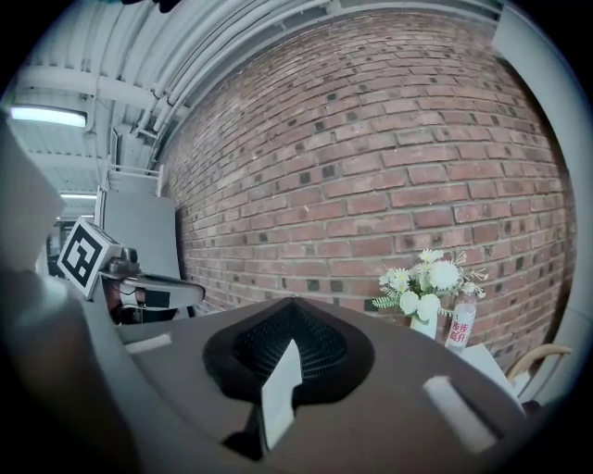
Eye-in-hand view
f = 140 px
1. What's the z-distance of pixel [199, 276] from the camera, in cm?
Approximately 79.7 cm.
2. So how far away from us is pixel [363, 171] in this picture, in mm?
Approximately 358 mm.
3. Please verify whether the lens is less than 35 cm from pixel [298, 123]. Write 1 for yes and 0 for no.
0
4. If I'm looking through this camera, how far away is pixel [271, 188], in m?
Approximately 0.504 m.
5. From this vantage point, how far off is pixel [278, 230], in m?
Approximately 0.493 m.
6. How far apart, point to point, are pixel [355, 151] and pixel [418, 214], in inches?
Approximately 9.8 in.
